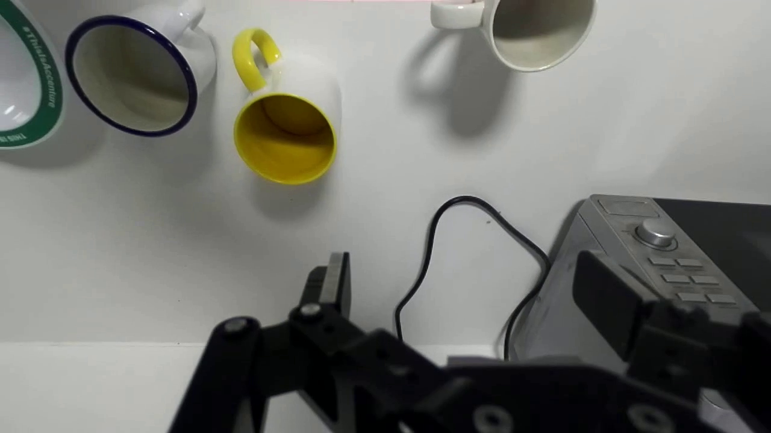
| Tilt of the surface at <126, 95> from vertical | 1° |
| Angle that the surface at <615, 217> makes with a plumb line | 1° |
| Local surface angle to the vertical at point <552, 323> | 1° |
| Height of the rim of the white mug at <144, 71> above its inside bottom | 75 mm |
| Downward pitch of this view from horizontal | 53° |
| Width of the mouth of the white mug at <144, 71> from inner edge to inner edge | 82 mm |
